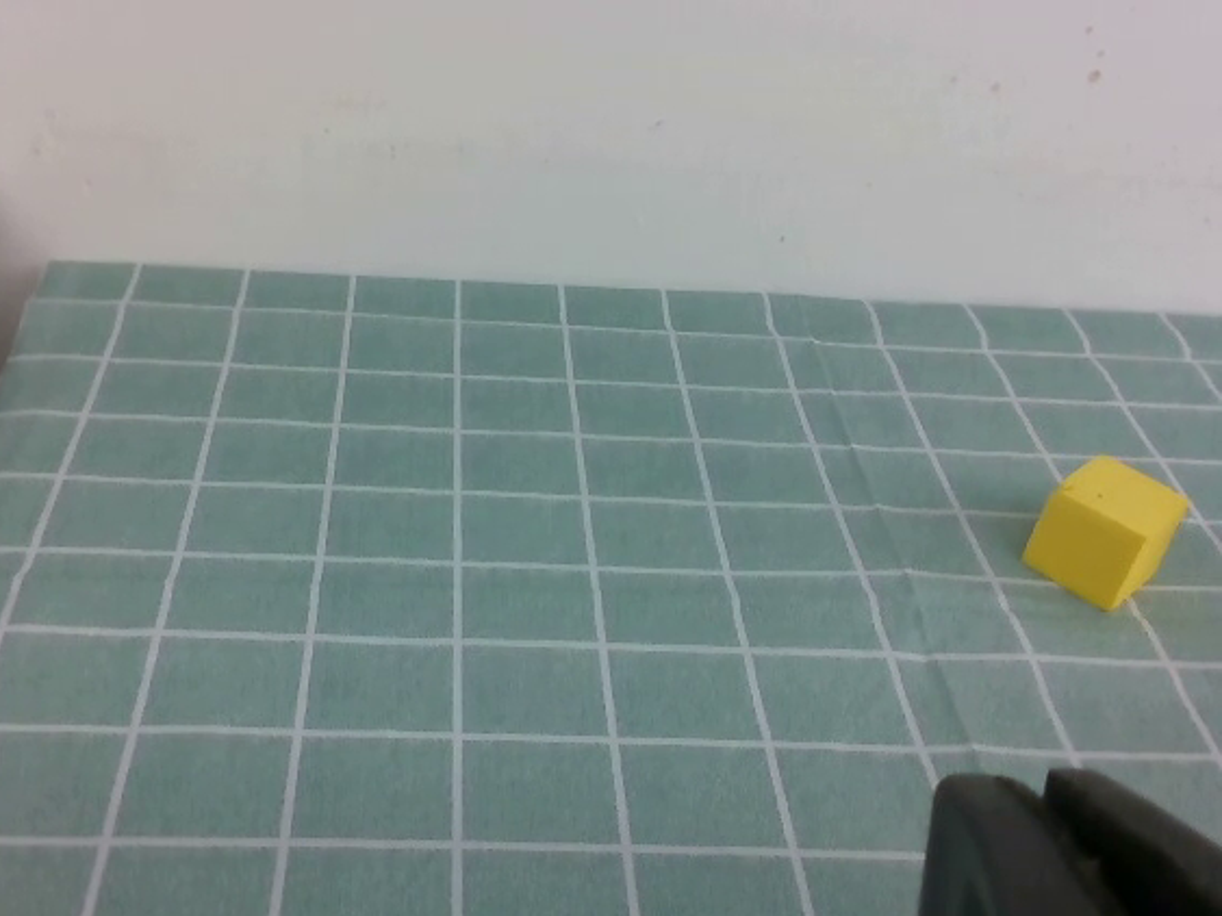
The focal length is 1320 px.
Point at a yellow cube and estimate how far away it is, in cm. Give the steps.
Position in the image: (1108, 522)
Endpoints: (1074, 591), (1134, 471)
Size in the image = sqrt((1134 - 1074)^2 + (591 - 471)^2) = 134 px
Real size: about 4.8 cm
Distance from the camera = focal length * real size / size in the image = 1320 * 4.8 / 134 = 47.3 cm
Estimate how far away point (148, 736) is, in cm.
39.1
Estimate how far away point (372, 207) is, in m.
0.608
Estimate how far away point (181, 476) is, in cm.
49.3
